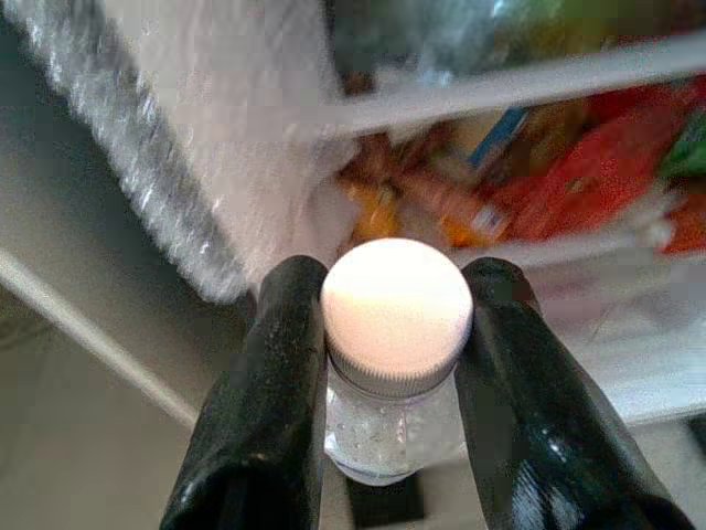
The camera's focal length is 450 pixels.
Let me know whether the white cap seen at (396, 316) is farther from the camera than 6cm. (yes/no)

Yes

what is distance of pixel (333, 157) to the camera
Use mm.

351mm

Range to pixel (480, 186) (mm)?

493mm

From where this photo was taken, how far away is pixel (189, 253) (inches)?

9.2in

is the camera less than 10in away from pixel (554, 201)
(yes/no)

No

